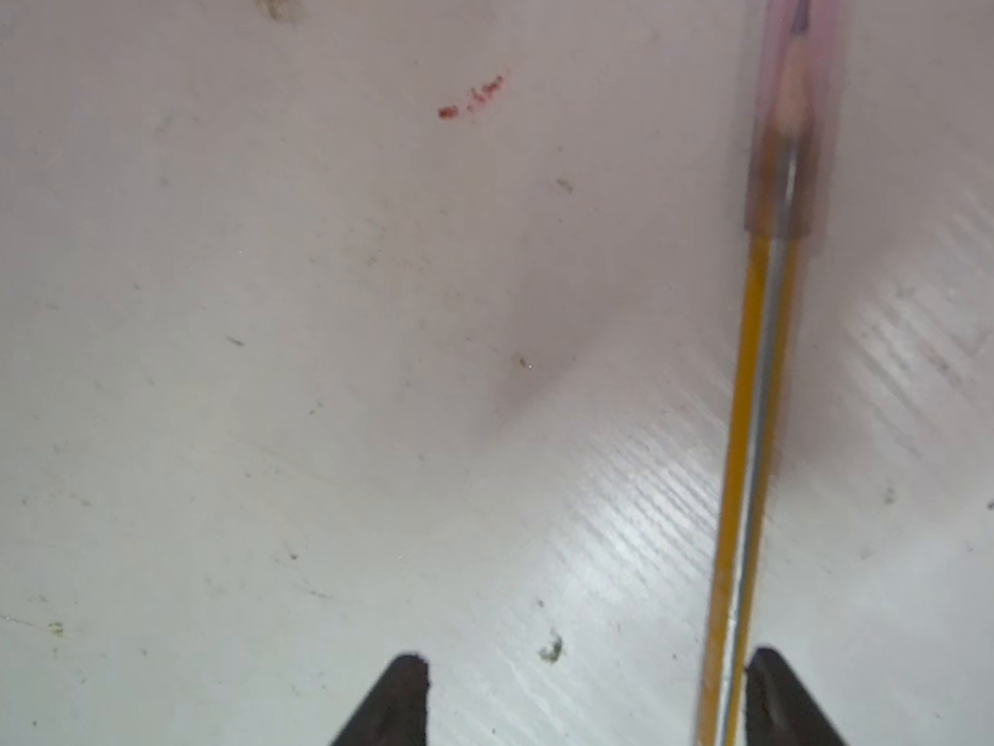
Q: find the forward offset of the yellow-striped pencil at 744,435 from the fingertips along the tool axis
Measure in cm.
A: 3.5 centimeters
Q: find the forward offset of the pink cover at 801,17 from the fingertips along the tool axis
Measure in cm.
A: 4.5 centimeters
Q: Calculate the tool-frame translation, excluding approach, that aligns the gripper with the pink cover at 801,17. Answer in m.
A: 0.030 meters right, then 0.079 meters up
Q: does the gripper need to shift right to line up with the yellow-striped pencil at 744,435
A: Yes
